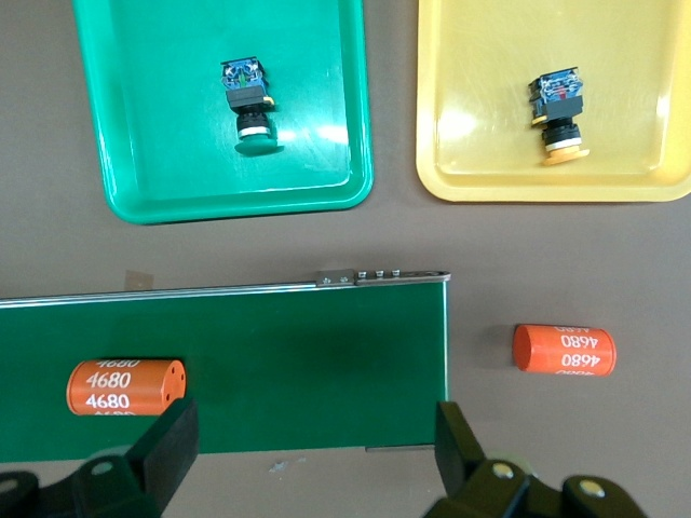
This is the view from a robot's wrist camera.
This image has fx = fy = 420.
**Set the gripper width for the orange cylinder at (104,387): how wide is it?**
Approximately 4.6 cm.

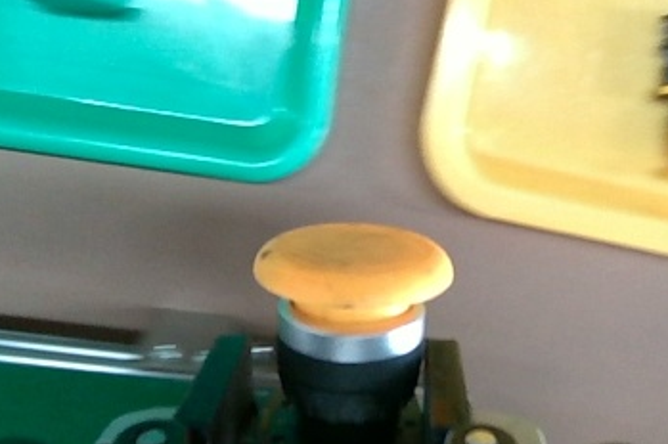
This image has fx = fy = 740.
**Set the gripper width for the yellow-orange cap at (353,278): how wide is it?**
Approximately 3.8 cm.

